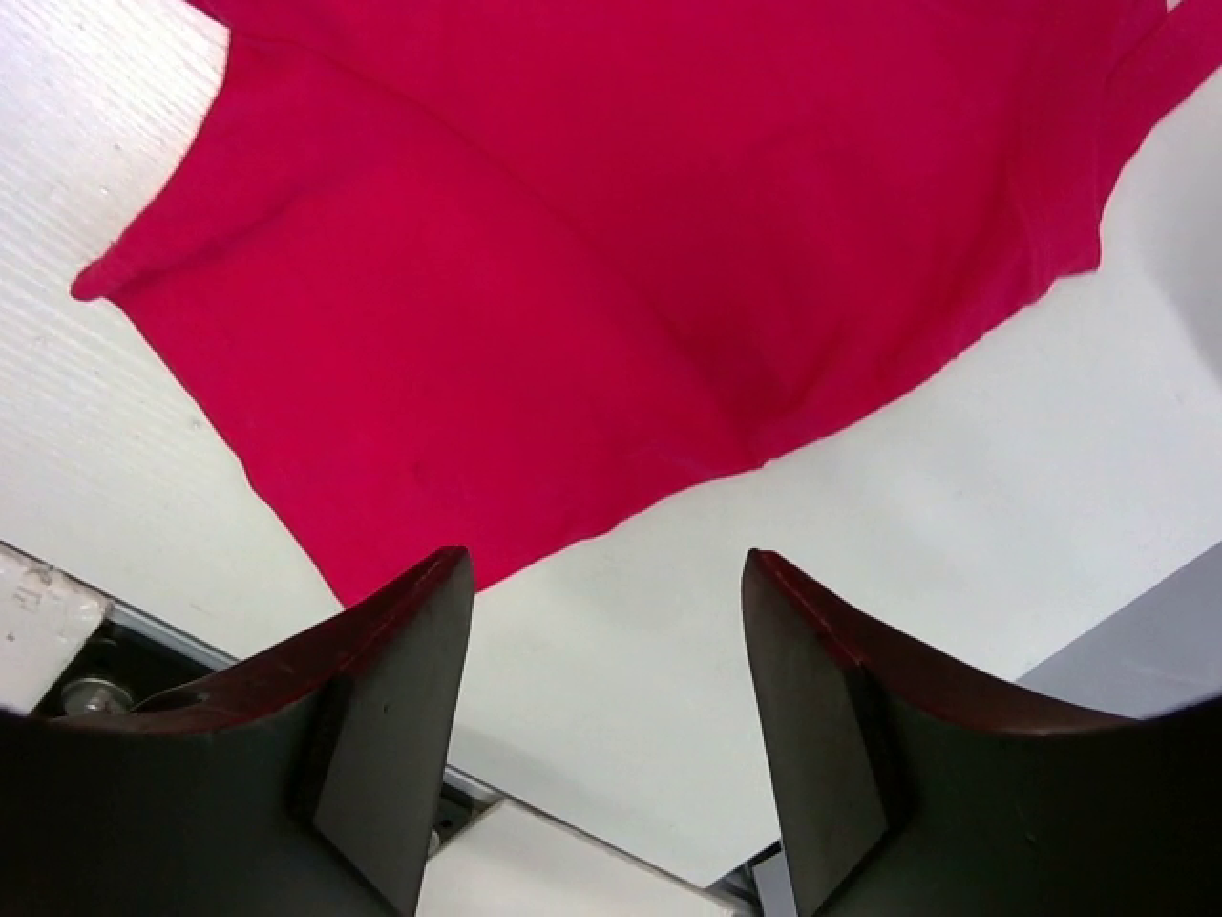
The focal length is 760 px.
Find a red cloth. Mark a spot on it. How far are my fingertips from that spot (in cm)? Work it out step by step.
Where the fingertips would meet: pixel (604, 561), depth ≈ 14.9 cm
Red cloth: pixel (499, 272), depth ≈ 24.8 cm
Forward = object depth − fingertip depth = 24.8 − 14.9 = 9.9 cm
Right of the fingertips ≈ -3.5 cm
Down from the fingertips ≈ -8.1 cm
Distance = √(forward² + right² + down²) = √(9.9² + (-3.5)² + (-8.1)²) = 13.3 cm
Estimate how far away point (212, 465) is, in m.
0.277
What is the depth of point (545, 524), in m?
0.302
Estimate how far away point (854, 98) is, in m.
0.230
